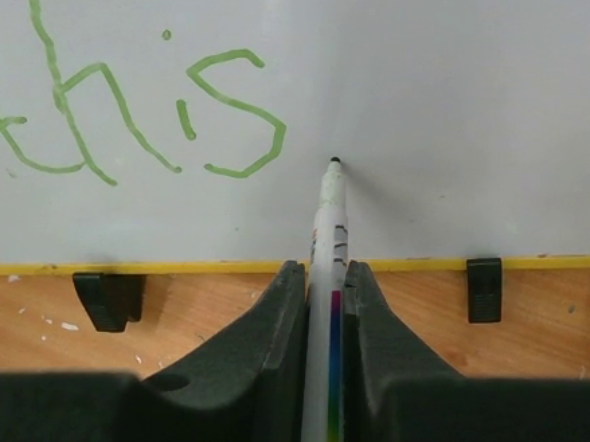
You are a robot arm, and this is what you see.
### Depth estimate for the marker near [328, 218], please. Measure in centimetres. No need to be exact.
17cm.

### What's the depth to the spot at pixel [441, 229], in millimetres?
210mm.

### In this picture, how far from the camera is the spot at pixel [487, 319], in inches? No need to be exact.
9in.

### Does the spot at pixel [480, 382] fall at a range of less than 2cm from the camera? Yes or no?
No.

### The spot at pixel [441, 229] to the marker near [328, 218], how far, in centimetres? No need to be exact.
6cm.

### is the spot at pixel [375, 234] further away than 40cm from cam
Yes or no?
No.

